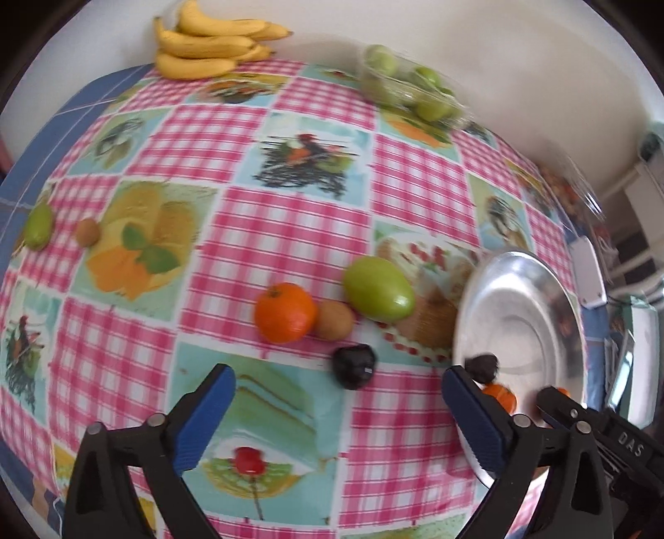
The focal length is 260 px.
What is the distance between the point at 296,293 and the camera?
0.14 meters

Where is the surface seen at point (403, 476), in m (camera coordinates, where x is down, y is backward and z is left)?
(0.135, -0.147, -0.049)

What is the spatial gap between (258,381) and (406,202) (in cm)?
20.1

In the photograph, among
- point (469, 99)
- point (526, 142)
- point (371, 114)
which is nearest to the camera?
point (371, 114)

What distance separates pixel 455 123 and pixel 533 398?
0.38 metres

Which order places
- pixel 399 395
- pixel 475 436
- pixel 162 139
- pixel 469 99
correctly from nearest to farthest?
pixel 475 436, pixel 399 395, pixel 162 139, pixel 469 99

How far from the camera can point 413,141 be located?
26.9 cm

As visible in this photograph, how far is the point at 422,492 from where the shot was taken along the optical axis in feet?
0.47

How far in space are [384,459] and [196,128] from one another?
35.4cm

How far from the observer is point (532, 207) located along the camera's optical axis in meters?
0.31

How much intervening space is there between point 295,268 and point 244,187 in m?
0.09

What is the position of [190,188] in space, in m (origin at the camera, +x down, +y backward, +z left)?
(-0.090, -0.181, 0.127)

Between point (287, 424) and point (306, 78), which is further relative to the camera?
point (306, 78)

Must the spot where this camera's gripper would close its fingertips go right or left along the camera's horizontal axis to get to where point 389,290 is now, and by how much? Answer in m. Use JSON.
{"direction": "right", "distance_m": 0.033}

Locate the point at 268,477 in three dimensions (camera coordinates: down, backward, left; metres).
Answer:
(0.119, -0.129, 0.044)

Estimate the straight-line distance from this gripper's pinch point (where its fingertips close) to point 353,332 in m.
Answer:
0.05

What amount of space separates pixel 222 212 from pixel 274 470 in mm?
192

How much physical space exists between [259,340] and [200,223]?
0.10 meters

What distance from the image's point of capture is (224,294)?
16.3 centimetres

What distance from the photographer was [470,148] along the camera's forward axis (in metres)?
0.31

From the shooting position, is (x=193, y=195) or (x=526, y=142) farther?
(x=526, y=142)

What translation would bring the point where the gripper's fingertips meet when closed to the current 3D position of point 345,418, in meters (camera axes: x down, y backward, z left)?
(0.049, -0.024, -0.006)

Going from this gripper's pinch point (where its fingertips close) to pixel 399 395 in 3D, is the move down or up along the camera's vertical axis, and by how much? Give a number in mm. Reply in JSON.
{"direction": "down", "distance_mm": 40}

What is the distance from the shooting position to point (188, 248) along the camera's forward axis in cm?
16.6

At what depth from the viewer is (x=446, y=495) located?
0.15 m

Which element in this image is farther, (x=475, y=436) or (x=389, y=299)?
(x=389, y=299)

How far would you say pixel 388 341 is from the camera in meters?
0.18
